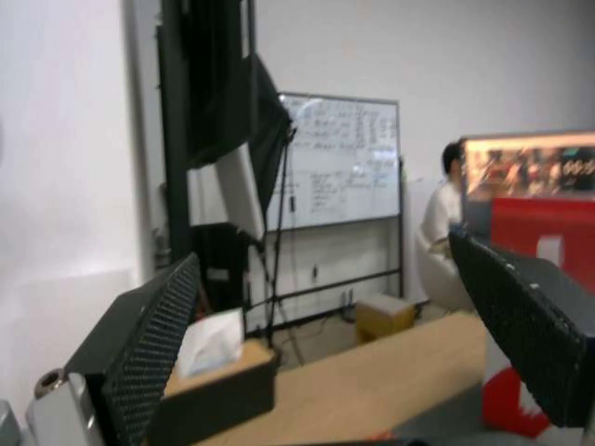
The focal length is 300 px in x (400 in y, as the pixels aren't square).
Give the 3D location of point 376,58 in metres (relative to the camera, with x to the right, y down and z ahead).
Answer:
(0.809, -1.272, 3.041)

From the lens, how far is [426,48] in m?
3.283

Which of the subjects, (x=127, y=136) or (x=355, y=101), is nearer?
(x=127, y=136)

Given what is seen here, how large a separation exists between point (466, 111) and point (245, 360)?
3.863 meters

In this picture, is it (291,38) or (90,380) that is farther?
(291,38)

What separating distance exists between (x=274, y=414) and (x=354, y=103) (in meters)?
2.602

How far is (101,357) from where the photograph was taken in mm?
71

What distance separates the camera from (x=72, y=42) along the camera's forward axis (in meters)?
0.488

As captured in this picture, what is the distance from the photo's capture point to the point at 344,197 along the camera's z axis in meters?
2.858

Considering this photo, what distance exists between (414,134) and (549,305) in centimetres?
351.3

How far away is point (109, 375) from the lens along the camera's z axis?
69 mm

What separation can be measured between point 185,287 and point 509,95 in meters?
4.827

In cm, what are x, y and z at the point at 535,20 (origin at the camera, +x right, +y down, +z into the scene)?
(315.2, -204.4, 394.6)

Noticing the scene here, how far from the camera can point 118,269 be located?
0.533 m

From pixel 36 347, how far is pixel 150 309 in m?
0.540

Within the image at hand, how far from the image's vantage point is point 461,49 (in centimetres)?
348.0

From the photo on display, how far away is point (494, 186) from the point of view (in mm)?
1462

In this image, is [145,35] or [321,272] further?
[321,272]

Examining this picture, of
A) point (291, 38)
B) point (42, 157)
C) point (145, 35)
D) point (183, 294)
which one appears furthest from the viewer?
point (291, 38)

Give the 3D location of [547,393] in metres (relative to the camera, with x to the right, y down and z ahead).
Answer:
(0.064, 0.032, 0.076)

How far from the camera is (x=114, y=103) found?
20.34 inches

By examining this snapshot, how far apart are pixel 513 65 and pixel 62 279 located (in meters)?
4.878

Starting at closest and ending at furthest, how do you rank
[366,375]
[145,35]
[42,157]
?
[42,157] → [366,375] → [145,35]
